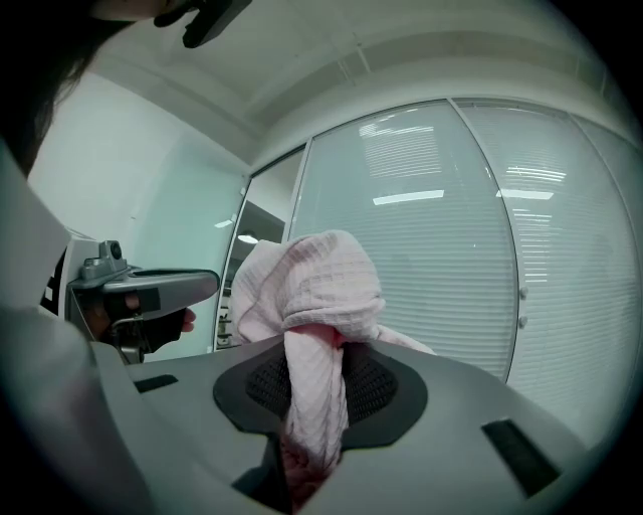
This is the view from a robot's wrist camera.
1. What is the distance between the camera and the spot at (293, 209)? (Unit: centimeters)
94.8 cm.
2. how far is the spot at (402, 125) from the spot at (293, 209) in real life
(Unit: centimeters)
85.4 cm.
3. Quick one: depth of the spot at (316, 125)? (Unit: centimeters)
111.3 cm.
4. Now determine: the spot at (356, 184) or the spot at (421, 214), which is farther from the camera?
The spot at (356, 184).
5. How far is the spot at (236, 193) located from the spot at (421, 214)? (Unit: centimeters)
170.5 cm.
6. Estimate the camera's range to the spot at (402, 125). (Unit: centimeters)
66.4 cm.
7. What's the straight distance from the spot at (275, 134) over to the spot at (356, 184)? (Unit: centimeters)
158.4 cm.
